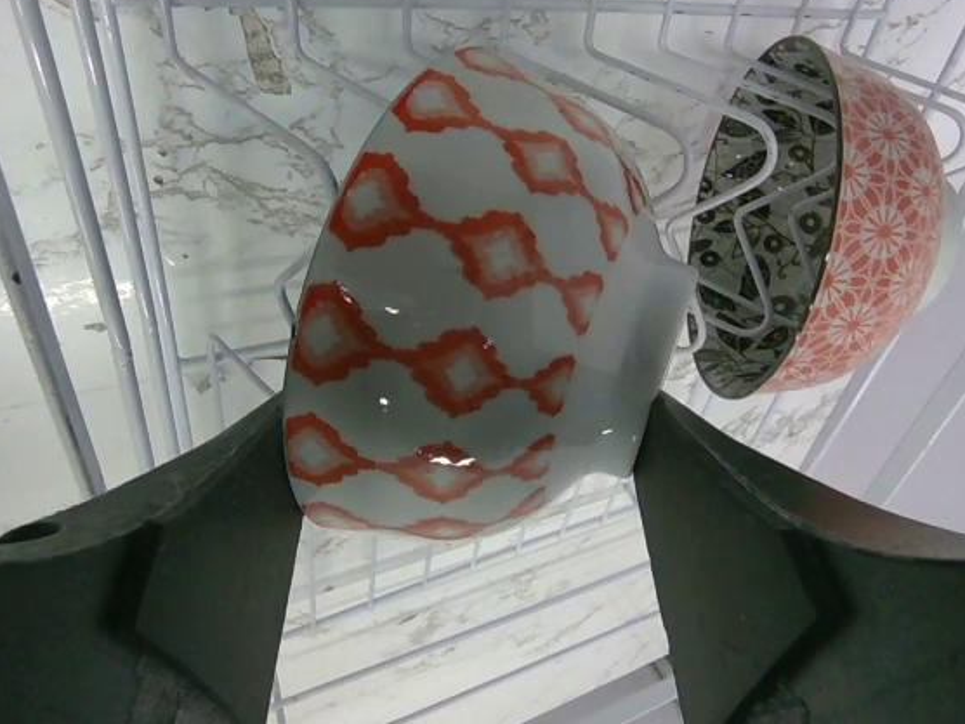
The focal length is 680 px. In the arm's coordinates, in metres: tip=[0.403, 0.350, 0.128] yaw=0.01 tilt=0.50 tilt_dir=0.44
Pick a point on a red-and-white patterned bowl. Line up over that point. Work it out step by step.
Red-and-white patterned bowl: pixel (492, 308)
Where the gripper would land: (470, 403)
Offset right in the image ≈ -0.003 m
Offset up in the image ≈ 0.039 m
Image right, in the arm's axes = (cos(yaw), sin(yaw)) = (cos(0.01), sin(0.01)) = (1.000, 0.010)
Image up, in the arm's axes = (-sin(yaw), cos(yaw)) = (-0.010, 1.000)
Move = offset right × image right + offset up × image up = -0.003 × (1.000, 0.010) + 0.039 × (-0.010, 1.000) = (-0.003, 0.039) m
Goal = tip + move = (0.403, 0.350) + (-0.003, 0.039) = (0.400, 0.389) m
Length of the move = √((-0.003)² + 0.039²) = 0.039 m
Lined up already (within 0.02 m)? 0.039 ≥ 0.02, so no
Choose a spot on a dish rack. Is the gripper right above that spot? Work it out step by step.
Dish rack: pixel (658, 13)
Where the gripper would land: (470, 403)
Offset right in the image ≈ 0.129 m
Offset up in the image ≈ 0.042 m
Image right, in the arm's axes = (cos(yaw), sin(yaw)) = (cos(0.01), sin(0.01)) = (1.000, 0.010)
Image up, in the arm's axes = (-sin(yaw), cos(yaw)) = (-0.010, 1.000)
Move = offset right × image right + offset up × image up = 0.129 × (1.000, 0.010) + 0.042 × (-0.010, 1.000) = (0.129, 0.043) m
Goal = tip + move = (0.403, 0.350) + (0.129, 0.043) = (0.532, 0.393) m
Length of the move = √(0.129² + 0.043²) = 0.136 m
Lined up (within 0.02 m)? 0.136 ≥ 0.02, so no
